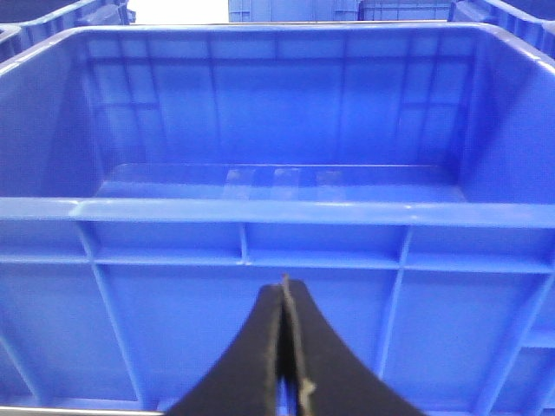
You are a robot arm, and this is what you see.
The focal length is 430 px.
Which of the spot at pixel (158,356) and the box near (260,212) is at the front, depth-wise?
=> The box near (260,212)
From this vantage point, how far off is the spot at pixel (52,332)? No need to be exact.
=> 22 cm
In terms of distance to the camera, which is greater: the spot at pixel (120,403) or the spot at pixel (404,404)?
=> The spot at pixel (120,403)
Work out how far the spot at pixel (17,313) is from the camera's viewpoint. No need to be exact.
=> 22 cm
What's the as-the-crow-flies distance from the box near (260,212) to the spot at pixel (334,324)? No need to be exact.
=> 8 cm
